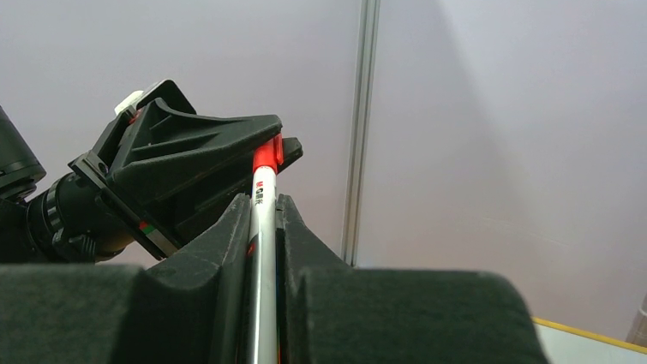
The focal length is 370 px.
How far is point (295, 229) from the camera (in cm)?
10.5
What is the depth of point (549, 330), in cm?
38.3
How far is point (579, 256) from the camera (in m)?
0.589
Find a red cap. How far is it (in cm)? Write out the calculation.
Location: (269, 153)
Endpoints: (256, 151), (283, 153)
Size in the image = √((283 − 256)² + (153 − 151)²) = 27 px
Real size ≈ 1.3 cm
Depth = focal length × real size / size in the image = 370 × 1.3 / 27 = 17.8 cm
